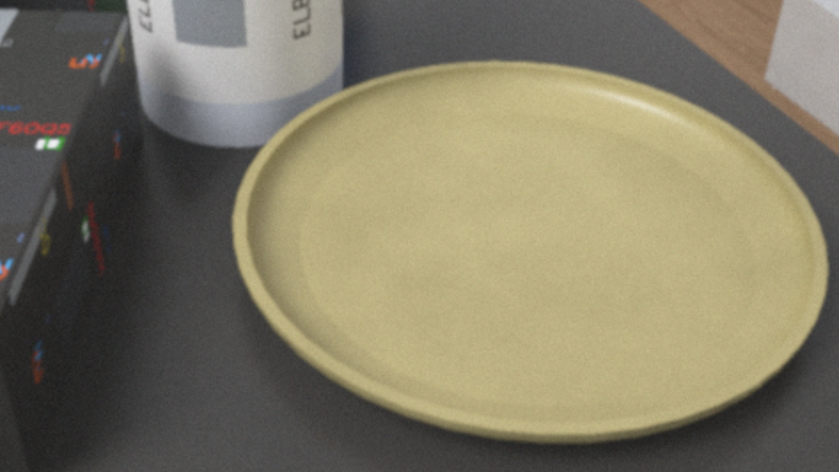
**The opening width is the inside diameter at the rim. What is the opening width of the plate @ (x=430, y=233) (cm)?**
14.8

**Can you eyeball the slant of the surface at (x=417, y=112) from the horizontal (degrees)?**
19

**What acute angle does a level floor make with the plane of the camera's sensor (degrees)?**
51

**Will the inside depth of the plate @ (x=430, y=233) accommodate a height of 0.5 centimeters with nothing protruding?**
yes

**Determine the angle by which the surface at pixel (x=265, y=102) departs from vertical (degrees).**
1

